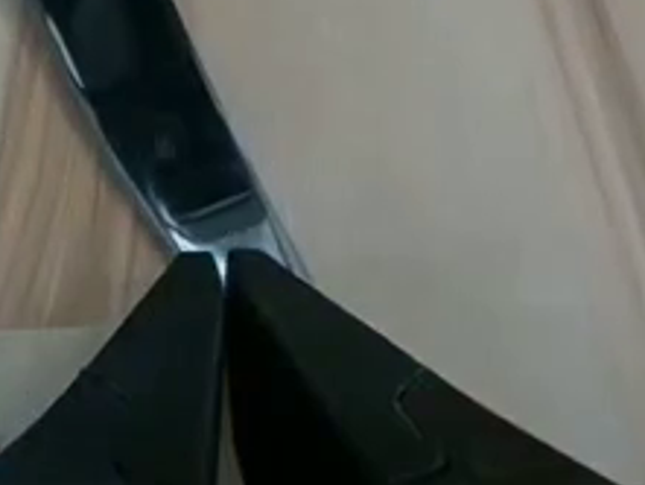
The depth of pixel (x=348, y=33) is 0.12 m.
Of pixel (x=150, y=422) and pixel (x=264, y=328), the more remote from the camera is pixel (x=264, y=328).
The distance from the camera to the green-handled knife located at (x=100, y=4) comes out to 0.12 m.
